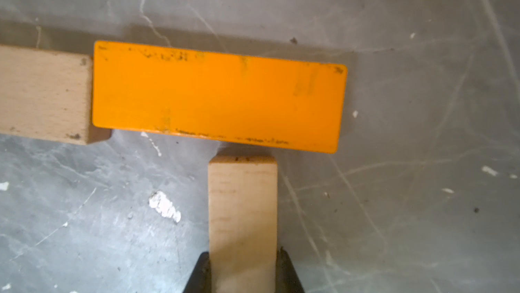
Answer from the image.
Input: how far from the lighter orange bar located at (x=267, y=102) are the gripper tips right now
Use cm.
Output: 6.3 cm
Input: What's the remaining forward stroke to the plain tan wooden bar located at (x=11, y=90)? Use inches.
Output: 0.7 in
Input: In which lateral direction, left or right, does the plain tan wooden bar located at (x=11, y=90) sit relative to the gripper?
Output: Left
